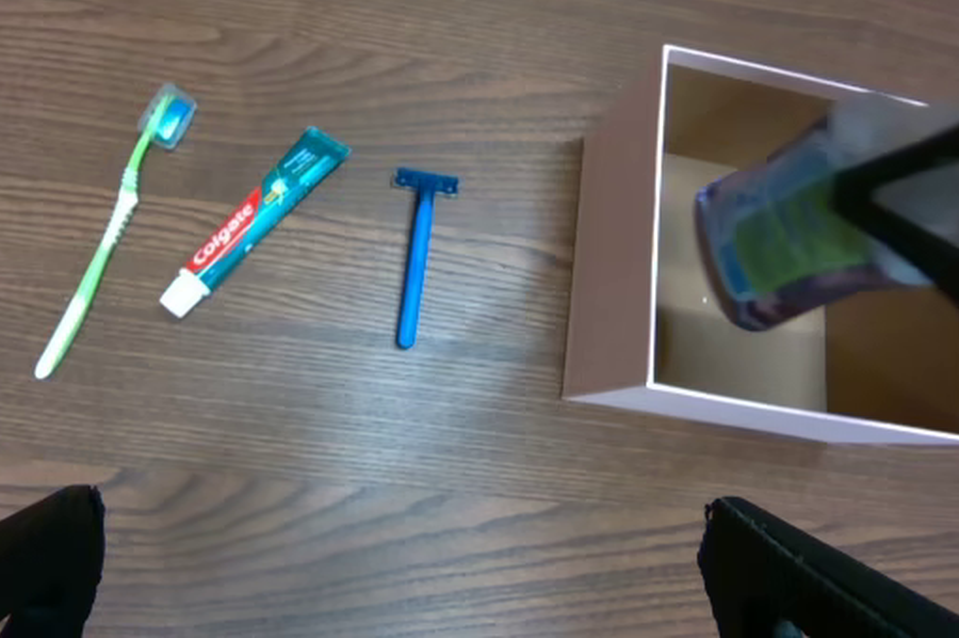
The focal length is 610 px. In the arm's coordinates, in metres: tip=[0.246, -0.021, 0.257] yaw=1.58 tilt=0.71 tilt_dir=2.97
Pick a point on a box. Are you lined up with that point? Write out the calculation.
Box: pixel (867, 373)
Where the gripper would land if lowered straight down: (332, 466)
Gap right in the image ≈ 0.327 m
Gap up in the image ≈ 0.057 m
Image right, in the arm's axes = (cos(yaw), sin(yaw)) = (cos(1.58), sin(1.58)) = (-0.009, 1.000)
Image up, in the arm's axes = (-sin(yaw), cos(yaw)) = (-1.000, -0.009)
Move = gap right * image right + gap up * image up = 0.327 * (-0.009, 1.000) + 0.057 * (-1.000, -0.009) = (-0.060, 0.326) m
Target = tip + move = (0.246, -0.021) + (-0.060, 0.326) = (0.186, 0.305) m
Distance to move = sqrt((-0.060)^2 + 0.326^2) = 0.331 m
Lined up (within 0.02 m)? 0.331 >= 0.02, so no
